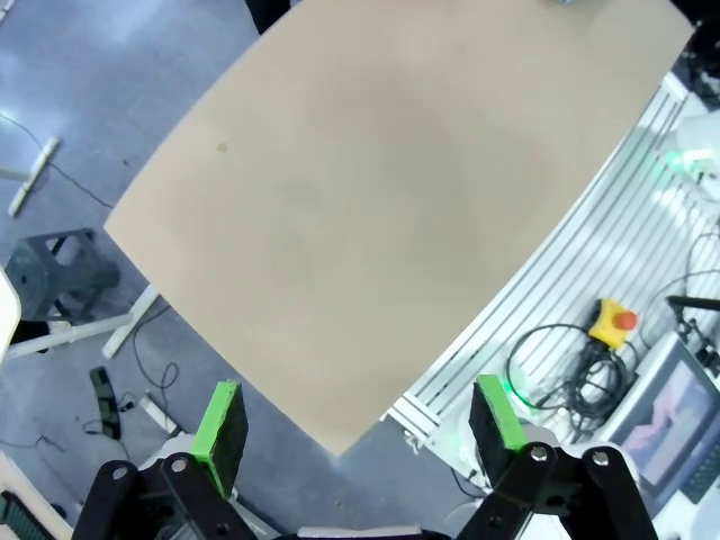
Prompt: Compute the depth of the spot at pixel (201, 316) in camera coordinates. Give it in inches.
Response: 25.6 in

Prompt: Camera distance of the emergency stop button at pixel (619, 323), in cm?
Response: 65.9 cm

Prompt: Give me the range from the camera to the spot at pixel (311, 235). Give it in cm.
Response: 63.4 cm

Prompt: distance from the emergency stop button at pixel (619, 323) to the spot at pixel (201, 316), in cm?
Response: 75.5 cm

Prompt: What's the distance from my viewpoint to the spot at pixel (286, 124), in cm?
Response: 63.0 cm

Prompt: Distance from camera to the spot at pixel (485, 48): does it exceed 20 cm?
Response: Yes

